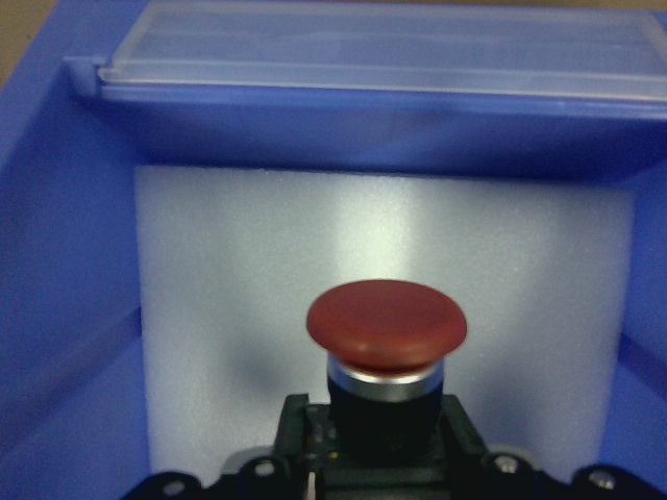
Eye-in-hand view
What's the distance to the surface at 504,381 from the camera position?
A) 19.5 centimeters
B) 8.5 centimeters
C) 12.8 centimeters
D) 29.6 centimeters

A

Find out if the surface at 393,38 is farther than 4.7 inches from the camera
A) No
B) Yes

B

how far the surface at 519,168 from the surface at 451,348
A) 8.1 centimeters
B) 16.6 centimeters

A

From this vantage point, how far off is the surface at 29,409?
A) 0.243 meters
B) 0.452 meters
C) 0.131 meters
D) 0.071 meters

C

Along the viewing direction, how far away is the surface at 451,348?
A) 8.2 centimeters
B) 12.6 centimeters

B

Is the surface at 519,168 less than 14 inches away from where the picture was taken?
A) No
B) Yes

B

